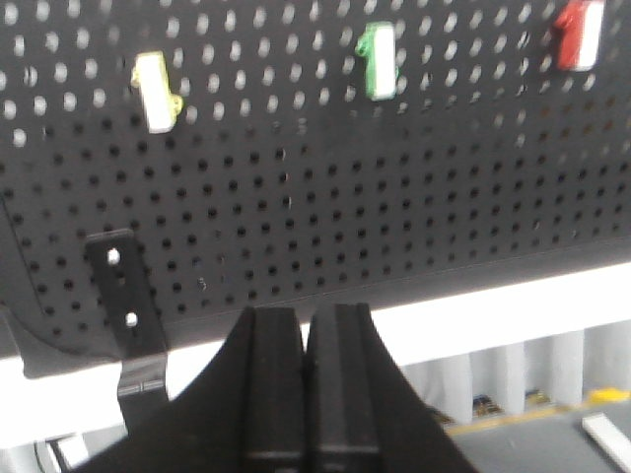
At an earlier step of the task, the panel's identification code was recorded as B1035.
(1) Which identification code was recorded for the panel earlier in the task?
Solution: The identification code recorded for the panel was B1035.
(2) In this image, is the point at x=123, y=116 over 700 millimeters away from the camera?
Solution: No
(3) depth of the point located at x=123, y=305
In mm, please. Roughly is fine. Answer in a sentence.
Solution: In this image, the depth of the point located at x=123, y=305 is roughly 308 millimeters.
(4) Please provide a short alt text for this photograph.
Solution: A dark perforated panel carries several small coloured pieces, with dark gripper fingers in the foreground.
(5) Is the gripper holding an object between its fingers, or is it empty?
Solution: Empty.
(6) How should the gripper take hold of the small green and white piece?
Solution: Gently, by its sides.
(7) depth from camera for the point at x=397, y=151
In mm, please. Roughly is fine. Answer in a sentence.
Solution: The point at x=397, y=151 has a depth from the camera of 304 millimeters.
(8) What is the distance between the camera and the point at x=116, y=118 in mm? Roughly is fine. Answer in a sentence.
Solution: The distance from the camera to the point at x=116, y=118 is 273 millimeters.
